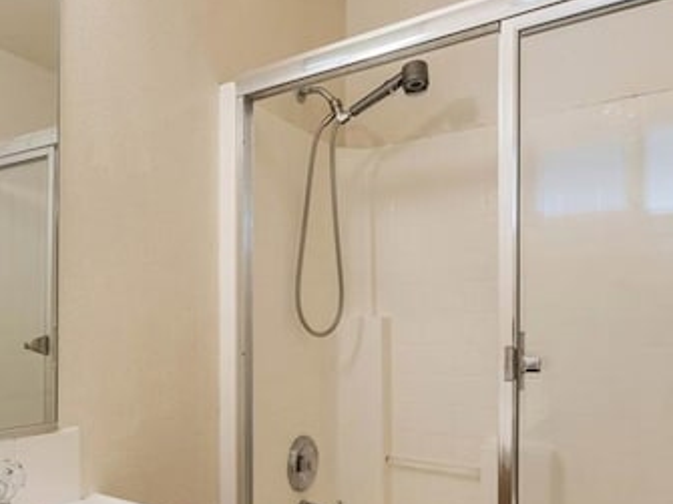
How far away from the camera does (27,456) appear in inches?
36.9

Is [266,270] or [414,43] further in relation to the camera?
[266,270]

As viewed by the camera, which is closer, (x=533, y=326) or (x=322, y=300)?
(x=533, y=326)

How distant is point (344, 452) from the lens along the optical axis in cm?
203

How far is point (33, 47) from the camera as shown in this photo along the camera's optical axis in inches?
41.9

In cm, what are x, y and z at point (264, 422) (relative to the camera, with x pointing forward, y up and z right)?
(163, -47, -20)

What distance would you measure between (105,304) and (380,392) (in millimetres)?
1119

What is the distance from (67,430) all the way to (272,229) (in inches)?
34.5

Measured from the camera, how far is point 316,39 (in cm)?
211

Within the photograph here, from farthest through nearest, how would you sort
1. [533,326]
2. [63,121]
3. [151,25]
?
[533,326]
[151,25]
[63,121]

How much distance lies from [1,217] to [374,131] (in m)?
1.41

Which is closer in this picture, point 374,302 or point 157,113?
point 157,113

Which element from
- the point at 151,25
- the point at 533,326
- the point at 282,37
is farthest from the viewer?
the point at 282,37

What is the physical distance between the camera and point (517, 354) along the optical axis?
132 cm

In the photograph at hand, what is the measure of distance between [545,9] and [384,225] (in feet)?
3.08

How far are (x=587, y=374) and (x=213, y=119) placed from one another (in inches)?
47.5

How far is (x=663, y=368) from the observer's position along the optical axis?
1.75 meters

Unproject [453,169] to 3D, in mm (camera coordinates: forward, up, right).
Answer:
(2069, 249, 348)

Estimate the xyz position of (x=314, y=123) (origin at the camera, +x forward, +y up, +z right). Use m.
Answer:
(1.96, 0.39, -0.08)

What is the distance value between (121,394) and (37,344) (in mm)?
230

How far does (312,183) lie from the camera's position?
6.59ft

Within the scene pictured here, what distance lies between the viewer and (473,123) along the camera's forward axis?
205 centimetres

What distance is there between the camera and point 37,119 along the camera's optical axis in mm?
1051
